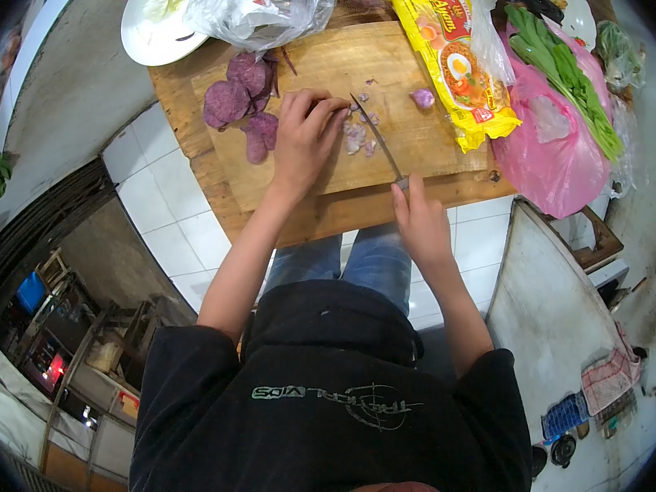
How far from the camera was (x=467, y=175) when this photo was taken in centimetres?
37.0

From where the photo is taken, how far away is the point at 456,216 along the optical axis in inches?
48.36

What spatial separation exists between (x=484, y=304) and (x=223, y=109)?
2.04m

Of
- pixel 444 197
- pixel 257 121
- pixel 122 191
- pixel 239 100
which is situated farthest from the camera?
pixel 122 191

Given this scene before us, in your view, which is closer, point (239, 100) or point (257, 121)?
point (239, 100)

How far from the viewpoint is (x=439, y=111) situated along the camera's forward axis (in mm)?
280

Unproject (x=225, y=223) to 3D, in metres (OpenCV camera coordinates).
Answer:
(-0.192, -0.042, 0.445)

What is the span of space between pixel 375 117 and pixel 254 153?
0.557 ft

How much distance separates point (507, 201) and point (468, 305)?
51.15 inches

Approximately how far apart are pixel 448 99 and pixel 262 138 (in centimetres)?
24.3

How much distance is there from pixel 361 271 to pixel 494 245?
1.31 metres

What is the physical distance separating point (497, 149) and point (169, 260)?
1.86 m

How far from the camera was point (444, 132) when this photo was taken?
0.983ft

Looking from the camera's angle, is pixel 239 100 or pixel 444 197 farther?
pixel 444 197

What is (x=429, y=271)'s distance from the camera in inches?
12.62

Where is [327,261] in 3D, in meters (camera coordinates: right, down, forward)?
(-0.001, 0.037, 0.590)

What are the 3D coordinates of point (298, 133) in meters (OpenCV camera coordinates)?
(-0.032, -0.123, 0.254)

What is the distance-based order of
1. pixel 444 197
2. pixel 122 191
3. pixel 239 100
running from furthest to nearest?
pixel 122 191 > pixel 444 197 > pixel 239 100

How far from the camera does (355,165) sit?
0.34 meters

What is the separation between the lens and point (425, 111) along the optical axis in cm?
28.3

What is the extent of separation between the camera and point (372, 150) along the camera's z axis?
0.32 meters

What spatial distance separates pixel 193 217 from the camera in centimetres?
138.8
